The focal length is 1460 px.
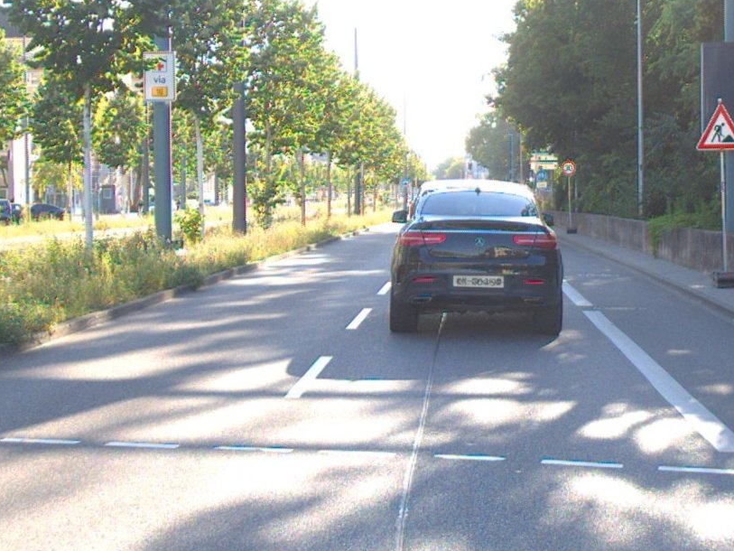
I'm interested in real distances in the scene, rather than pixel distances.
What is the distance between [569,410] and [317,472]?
3.02 metres

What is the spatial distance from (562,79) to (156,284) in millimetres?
45954

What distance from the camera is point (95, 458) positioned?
9089 millimetres

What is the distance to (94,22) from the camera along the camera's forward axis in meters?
22.7

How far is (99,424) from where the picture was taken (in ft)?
34.2

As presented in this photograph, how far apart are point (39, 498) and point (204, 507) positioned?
0.92 m

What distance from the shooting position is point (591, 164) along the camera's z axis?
62742 mm

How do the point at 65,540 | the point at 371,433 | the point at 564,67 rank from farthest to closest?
1. the point at 564,67
2. the point at 371,433
3. the point at 65,540

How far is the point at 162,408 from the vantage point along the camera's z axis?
11.2 meters

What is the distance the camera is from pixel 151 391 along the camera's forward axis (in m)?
12.1

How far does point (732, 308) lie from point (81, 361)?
381 inches

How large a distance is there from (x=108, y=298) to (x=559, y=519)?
12935 mm

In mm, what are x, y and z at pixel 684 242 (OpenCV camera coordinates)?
(6761, -665, 30607)

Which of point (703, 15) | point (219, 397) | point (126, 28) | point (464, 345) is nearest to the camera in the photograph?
point (219, 397)

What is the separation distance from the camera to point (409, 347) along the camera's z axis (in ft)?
51.1

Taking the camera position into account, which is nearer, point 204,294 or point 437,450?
point 437,450

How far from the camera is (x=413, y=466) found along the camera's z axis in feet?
28.7

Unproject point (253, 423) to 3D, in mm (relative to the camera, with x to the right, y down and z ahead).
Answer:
(-798, 996, 10511)

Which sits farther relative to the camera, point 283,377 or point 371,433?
point 283,377

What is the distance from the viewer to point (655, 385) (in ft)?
41.2

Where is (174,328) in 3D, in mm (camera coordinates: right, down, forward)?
(-2297, 596, 17850)

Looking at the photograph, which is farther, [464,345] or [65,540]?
[464,345]

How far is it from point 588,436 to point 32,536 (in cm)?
422
